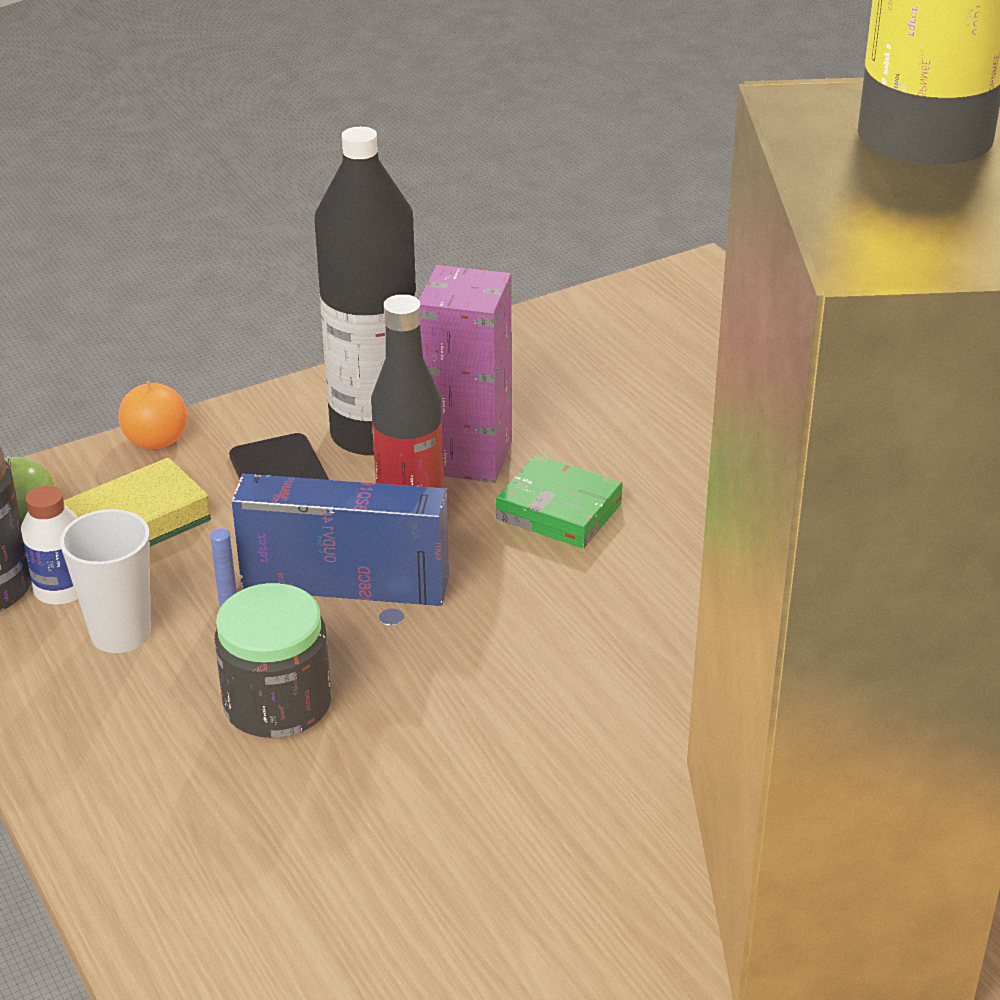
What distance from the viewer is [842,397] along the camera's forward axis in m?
0.967

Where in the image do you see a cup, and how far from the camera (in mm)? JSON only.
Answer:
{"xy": [112, 582], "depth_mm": 1514}

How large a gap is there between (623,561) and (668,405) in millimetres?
247

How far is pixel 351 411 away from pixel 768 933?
723 mm

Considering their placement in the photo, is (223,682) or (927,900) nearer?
(927,900)

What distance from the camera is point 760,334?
108.5 cm

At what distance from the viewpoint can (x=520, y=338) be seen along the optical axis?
1951 millimetres

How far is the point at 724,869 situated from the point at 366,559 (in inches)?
17.54

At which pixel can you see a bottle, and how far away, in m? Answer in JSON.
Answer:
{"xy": [359, 281], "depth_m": 1.674}

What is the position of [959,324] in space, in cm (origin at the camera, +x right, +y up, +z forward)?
(22.9, 8.7, 94.4)

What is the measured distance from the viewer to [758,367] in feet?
3.596

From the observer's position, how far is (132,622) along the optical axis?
1.553 meters

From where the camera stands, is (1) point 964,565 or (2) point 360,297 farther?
(2) point 360,297

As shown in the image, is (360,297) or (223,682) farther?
(360,297)

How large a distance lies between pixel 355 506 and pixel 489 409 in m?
0.197

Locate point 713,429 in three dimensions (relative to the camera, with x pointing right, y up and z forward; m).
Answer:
(0.143, 0.047, 1.269)

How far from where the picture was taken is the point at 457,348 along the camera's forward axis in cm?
167.2

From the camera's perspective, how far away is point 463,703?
152.0 cm

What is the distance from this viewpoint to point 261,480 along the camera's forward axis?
1.596 metres
